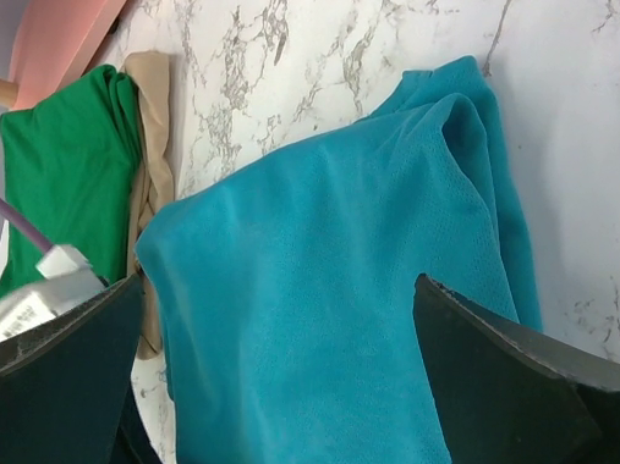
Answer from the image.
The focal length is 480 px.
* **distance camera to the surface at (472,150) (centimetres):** 19
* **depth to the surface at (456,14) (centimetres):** 22
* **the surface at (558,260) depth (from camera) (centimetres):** 19
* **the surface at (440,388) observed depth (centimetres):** 13
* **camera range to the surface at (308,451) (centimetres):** 22
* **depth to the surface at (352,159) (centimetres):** 21
